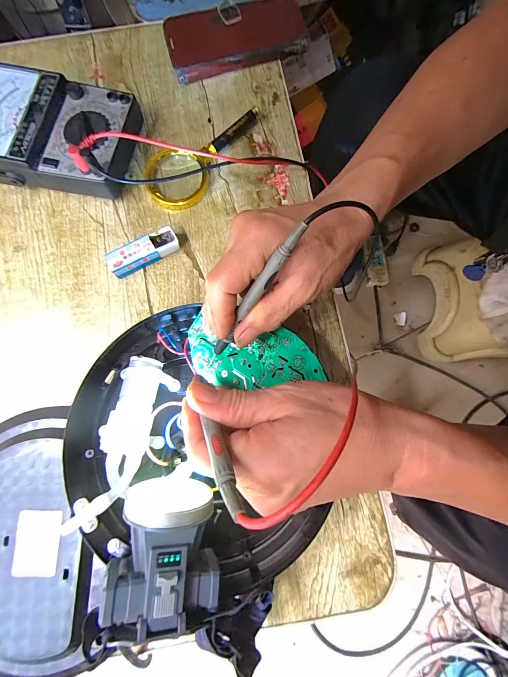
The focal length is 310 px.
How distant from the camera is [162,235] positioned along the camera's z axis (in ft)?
1.044

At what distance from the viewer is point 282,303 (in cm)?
22.2

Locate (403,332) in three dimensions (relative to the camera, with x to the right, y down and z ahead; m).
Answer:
(0.381, -0.018, 0.803)

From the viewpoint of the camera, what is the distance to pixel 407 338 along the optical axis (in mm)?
800

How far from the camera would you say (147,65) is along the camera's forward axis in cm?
36.2

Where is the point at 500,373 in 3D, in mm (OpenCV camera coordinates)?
(616, 84, 795)

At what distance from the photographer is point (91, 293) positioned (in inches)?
12.58

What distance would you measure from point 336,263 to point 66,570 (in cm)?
33.2

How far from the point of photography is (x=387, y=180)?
231 mm

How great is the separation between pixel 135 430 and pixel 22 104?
354 millimetres

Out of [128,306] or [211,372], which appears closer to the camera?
[211,372]

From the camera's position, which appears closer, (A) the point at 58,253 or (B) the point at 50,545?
(B) the point at 50,545

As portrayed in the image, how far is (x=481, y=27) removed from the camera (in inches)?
9.72

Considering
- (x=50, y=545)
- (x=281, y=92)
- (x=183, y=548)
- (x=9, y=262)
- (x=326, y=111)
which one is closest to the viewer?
(x=183, y=548)

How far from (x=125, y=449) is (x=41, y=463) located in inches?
3.67

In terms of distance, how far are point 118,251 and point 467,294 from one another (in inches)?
27.26

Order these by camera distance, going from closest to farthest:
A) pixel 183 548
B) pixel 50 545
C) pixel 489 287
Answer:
pixel 183 548
pixel 50 545
pixel 489 287

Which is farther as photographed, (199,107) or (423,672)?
(423,672)

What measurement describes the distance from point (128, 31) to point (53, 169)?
0.752ft

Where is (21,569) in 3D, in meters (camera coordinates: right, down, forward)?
(-0.194, 0.191, 0.264)

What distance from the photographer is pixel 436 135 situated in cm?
24.1

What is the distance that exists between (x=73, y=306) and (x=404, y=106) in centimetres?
35.4

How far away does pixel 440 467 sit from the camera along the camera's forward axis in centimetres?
17.5
